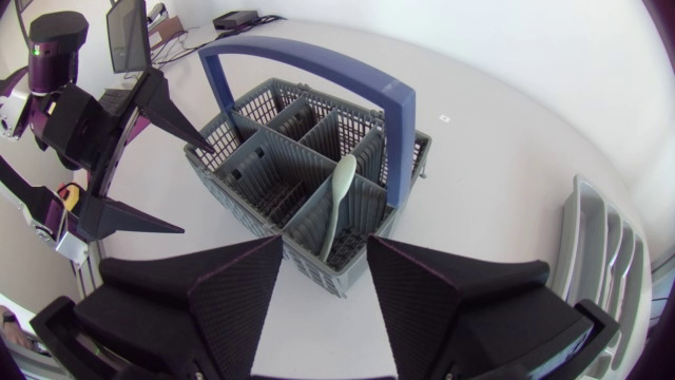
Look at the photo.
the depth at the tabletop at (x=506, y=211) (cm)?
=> 27.1 cm
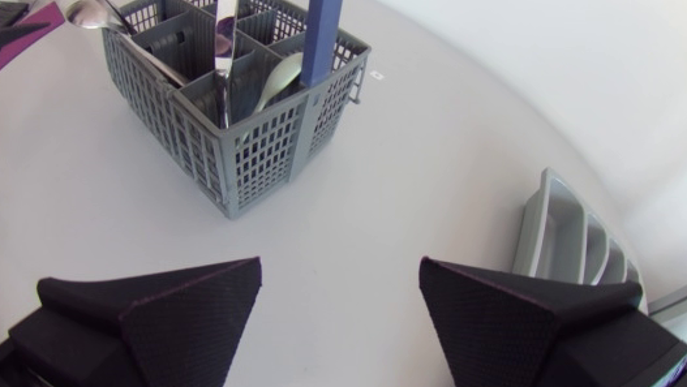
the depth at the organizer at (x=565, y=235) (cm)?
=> 31.2 cm
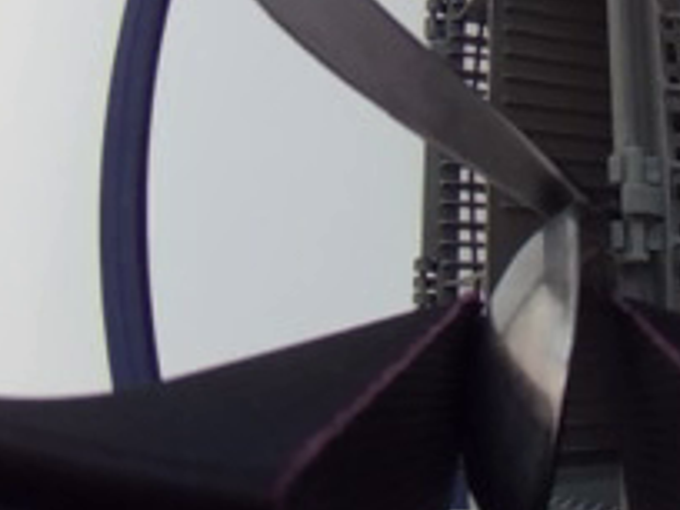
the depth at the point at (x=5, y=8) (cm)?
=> 68.5 cm
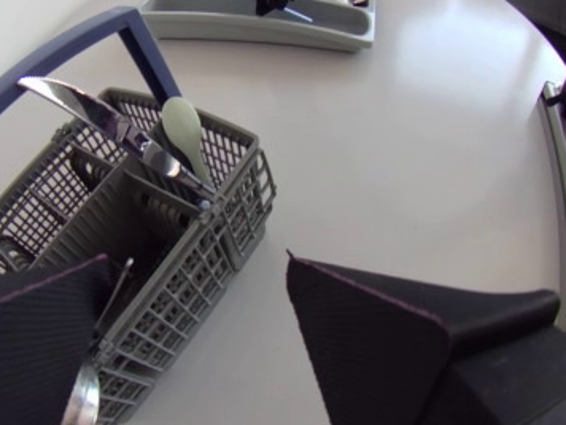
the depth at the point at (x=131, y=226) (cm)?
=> 24.9 cm
